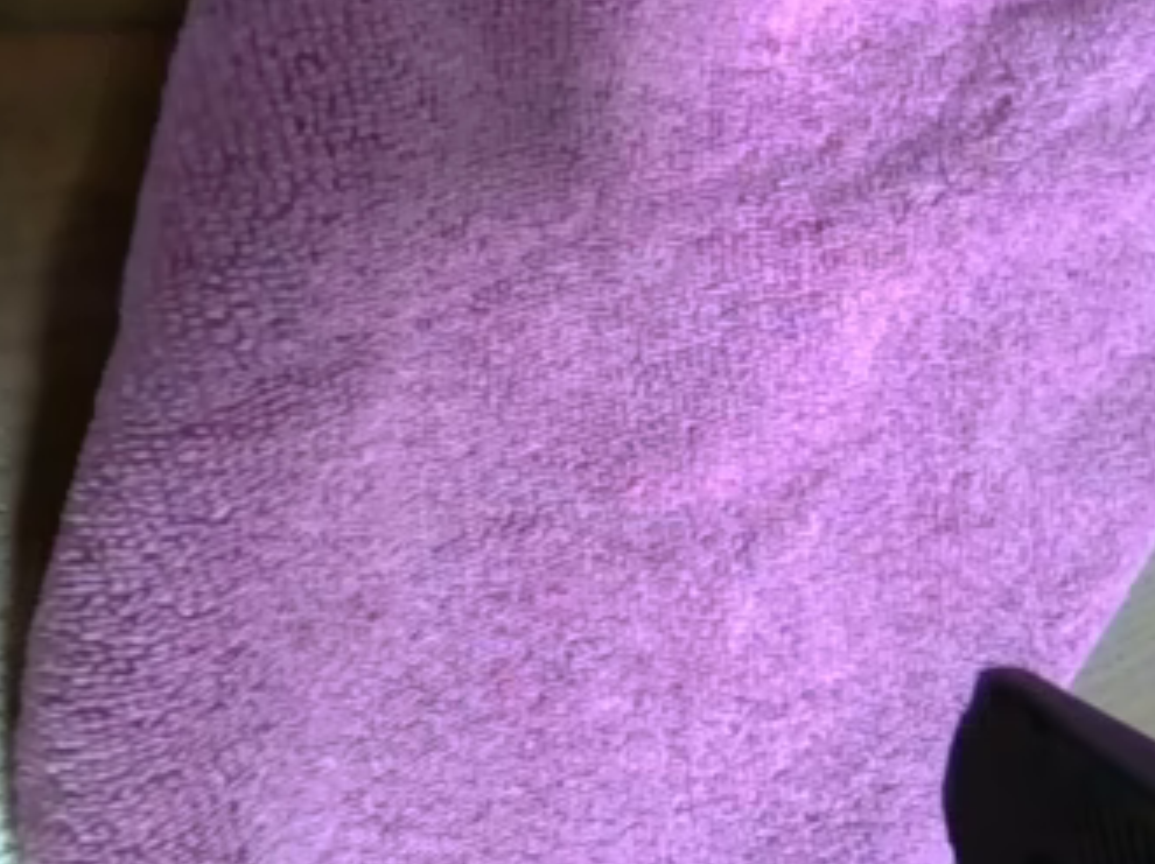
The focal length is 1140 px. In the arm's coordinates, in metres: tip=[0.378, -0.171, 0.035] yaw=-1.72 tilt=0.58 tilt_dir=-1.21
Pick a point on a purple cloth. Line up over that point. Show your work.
Purple cloth: pixel (803, 50)
Going straight down, the gripper lands at: (244, 573)
Gap right in the image ≈ 0.081 m
Gap up in the image ≈ 0.059 m
Image right, in the arm's axes = (cos(yaw), sin(yaw)) = (cos(-1.72), sin(-1.72)) = (-0.149, -0.989)
Image up, in the arm's axes = (-sin(yaw), cos(yaw)) = (0.989, -0.149)
Move = gap right × image right + gap up × image up = 0.081 × (-0.149, -0.989) + 0.059 × (0.989, -0.149) = (0.046, -0.089) m
Goal = tip + move = (0.378, -0.171) + (0.046, -0.089) = (0.424, -0.260) m
Length of the move = √(0.046² + (-0.089)²) = 0.100 m
Lined up to begin with (within 0.02 m)? 0.100 ≥ 0.02, so no
